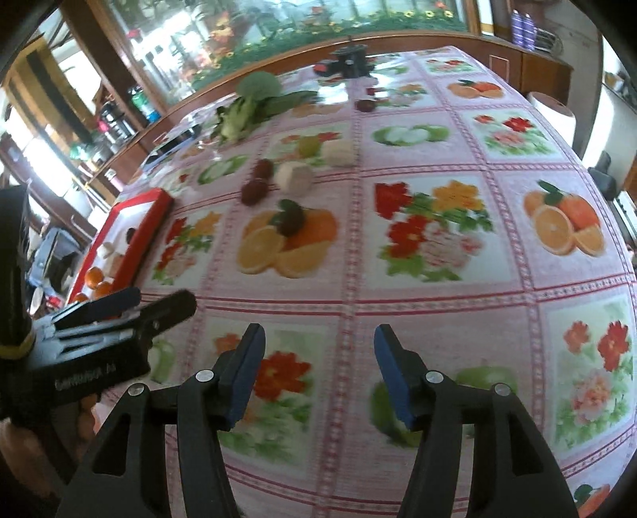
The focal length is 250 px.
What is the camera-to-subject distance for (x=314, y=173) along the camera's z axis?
0.737 ft

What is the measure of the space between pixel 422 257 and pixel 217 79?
142.5 centimetres

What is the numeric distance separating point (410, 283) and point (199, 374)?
12.5cm

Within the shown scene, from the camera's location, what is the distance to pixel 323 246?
0.589ft

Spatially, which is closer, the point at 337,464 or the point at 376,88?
the point at 337,464

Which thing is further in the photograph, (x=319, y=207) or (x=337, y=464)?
(x=319, y=207)

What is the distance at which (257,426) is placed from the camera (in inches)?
4.95

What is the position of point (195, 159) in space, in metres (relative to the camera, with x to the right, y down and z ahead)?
(-0.207, -0.181, 0.353)

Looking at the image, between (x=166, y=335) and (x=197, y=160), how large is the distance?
11.61 inches

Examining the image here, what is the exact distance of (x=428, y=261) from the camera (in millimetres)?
147

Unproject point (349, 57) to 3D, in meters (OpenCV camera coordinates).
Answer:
(0.059, -0.371, 0.315)

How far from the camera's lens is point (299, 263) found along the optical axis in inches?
7.02

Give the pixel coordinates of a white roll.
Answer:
(552, 110)

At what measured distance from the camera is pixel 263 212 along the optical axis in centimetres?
21.9

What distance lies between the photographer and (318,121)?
0.927 feet

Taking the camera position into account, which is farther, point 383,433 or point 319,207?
point 319,207

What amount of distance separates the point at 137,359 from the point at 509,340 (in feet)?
0.611

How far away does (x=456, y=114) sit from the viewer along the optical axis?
21.3 centimetres
